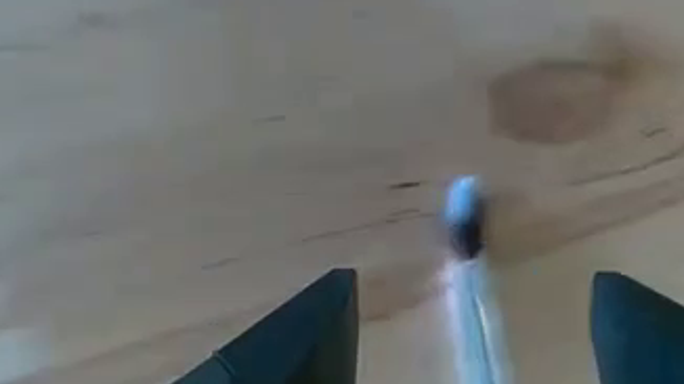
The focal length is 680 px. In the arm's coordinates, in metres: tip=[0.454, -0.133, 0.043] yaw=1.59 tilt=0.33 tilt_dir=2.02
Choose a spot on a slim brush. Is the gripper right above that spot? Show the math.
Slim brush: pixel (475, 328)
Going straight down, the gripper lands at: (438, 259)
Offset right in the image ~ 0.008 m
Offset up in the image ~ -0.015 m
Image right, in the arm's axes = (cos(yaw), sin(yaw)) = (cos(1.59), sin(1.59)) = (-0.019, 1.000)
Image up, in the arm's axes = (-sin(yaw), cos(yaw)) = (-1.000, -0.019)
Move = offset right * image right + offset up * image up = 0.008 * (-0.019, 1.000) + (-0.015) * (-1.000, -0.019) = (0.015, 0.008) m
Goal = tip + move = (0.454, -0.133) + (0.015, 0.008) = (0.469, -0.125) m
Distance to move = sqrt(0.015**2 + 0.008**2) = 0.017 m
Lined up (within 0.02 m)? 0.017 < 0.02, so yes
